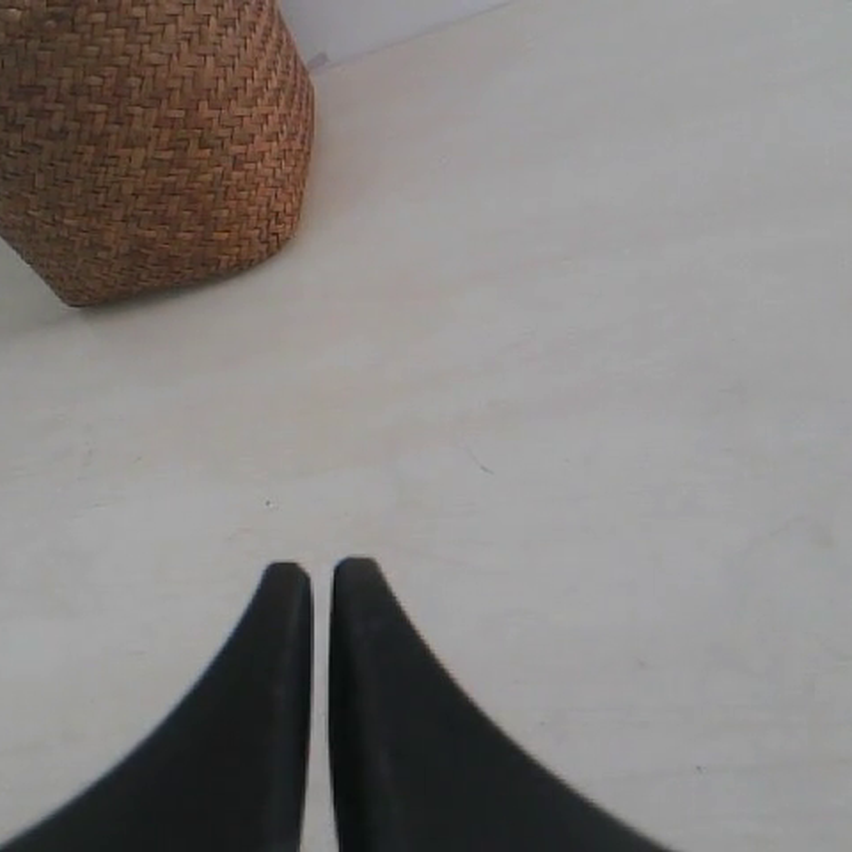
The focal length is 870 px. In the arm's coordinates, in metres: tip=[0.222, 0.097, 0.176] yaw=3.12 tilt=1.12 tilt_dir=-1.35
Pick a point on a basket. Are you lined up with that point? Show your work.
Basket: at (130, 137)
Where the gripper would land, going straight down: below the picture
Offset right in the picture ≈ -0.136 m
Offset up in the picture ≈ 0.310 m
Picture right, in the arm's axes = (cos(yaw), sin(yaw)) = (cos(3.12), sin(3.12)) = (-1.000, 0.022)
Picture up, in the arm's axes = (-sin(yaw), cos(yaw)) = (-0.022, -1.000)
Move = offset right × picture right + offset up × picture up = -0.136 × (-1.000, 0.022) + 0.310 × (-0.022, -1.000) = (0.129, -0.313) m
Goal = tip + move = (0.222, 0.097) + (0.129, -0.313) = (0.351, -0.216) m
Distance to move = √(0.129² + (-0.313)²) = 0.339 m
Lined up (within 0.02 m)? 0.339 ≥ 0.02, so no
